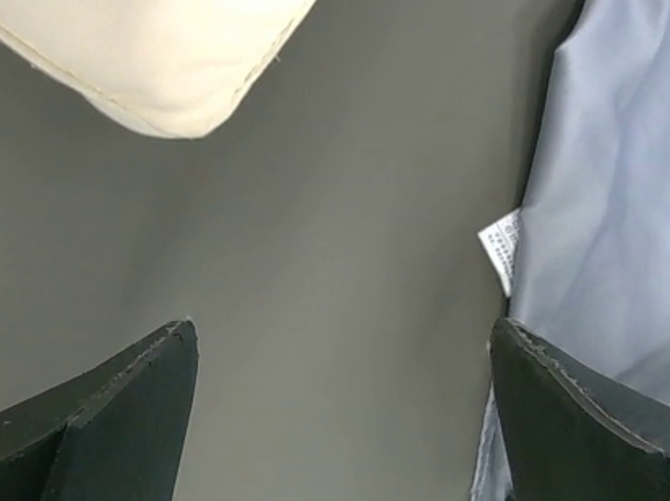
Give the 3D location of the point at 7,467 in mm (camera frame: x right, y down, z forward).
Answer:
(-35, 24, 68)

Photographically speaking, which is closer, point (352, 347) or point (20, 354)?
point (20, 354)

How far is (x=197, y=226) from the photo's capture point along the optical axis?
277mm

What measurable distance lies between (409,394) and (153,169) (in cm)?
17.8

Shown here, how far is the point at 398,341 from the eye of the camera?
330 millimetres

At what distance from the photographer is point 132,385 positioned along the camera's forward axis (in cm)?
10.5

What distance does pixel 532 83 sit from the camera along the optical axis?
321mm

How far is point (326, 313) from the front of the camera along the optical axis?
1.020ft

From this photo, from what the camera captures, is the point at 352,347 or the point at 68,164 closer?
the point at 68,164

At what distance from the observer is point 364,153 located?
0.297 meters

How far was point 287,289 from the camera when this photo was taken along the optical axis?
300 mm

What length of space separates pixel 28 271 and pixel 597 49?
0.280m

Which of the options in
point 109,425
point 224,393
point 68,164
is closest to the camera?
point 109,425

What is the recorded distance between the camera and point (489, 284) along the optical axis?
0.342 m

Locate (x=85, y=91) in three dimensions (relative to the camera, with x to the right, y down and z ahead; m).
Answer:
(-0.080, -0.051, 0.202)

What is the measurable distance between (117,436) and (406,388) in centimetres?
25.5

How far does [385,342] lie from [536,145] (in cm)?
13.0

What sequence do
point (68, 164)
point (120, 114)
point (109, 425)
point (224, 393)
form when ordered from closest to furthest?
point (109, 425), point (120, 114), point (68, 164), point (224, 393)

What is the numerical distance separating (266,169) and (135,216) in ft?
0.197

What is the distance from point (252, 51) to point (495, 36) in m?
0.146

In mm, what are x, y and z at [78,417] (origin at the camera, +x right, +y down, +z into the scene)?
(-36, 23, 88)

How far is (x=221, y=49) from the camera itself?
0.683ft

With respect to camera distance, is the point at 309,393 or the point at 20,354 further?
the point at 309,393
